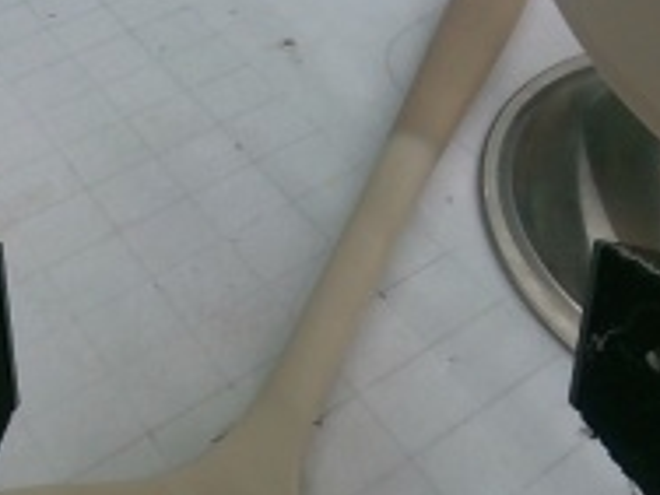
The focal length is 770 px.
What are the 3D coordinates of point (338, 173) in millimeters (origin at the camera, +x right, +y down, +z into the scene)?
(2, -22, 231)

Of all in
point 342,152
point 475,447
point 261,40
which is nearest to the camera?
point 475,447

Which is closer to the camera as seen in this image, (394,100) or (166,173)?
(166,173)

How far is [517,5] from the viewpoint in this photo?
10.32 inches

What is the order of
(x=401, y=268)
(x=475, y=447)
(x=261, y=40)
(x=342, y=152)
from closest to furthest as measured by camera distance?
(x=475, y=447), (x=401, y=268), (x=342, y=152), (x=261, y=40)

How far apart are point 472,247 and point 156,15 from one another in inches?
5.64

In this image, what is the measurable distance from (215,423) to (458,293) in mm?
73

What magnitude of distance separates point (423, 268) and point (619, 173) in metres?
0.07

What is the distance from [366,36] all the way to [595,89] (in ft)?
0.25

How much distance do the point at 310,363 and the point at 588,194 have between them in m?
0.10

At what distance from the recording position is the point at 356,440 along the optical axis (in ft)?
0.59

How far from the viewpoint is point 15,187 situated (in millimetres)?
219

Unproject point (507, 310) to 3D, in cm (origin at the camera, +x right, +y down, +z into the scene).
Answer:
(4.5, 1.6, 20.6)

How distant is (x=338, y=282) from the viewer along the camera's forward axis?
0.19m

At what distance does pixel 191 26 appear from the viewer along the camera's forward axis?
27.0 cm

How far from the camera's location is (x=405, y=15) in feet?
0.92

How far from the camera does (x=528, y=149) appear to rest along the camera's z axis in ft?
0.78

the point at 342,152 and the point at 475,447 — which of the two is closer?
the point at 475,447

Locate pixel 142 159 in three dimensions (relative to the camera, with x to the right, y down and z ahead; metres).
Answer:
(-0.058, -0.027, 0.229)

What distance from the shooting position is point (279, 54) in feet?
0.86

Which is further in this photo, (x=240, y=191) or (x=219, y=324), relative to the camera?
(x=240, y=191)

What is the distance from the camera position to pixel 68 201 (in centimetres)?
21.7

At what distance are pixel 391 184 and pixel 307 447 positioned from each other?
0.07 m
